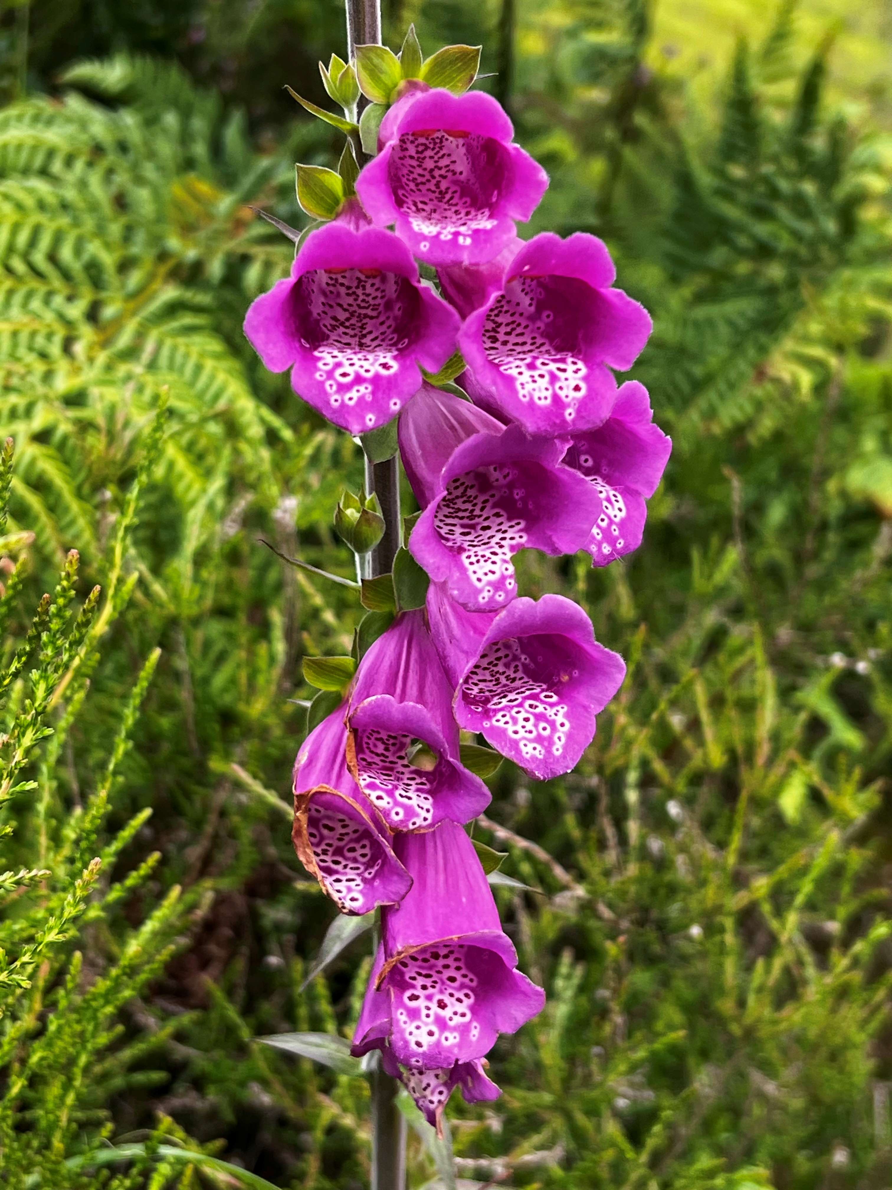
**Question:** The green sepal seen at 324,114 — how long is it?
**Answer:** about 1.4 cm

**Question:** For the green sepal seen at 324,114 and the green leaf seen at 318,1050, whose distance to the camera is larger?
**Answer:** the green leaf

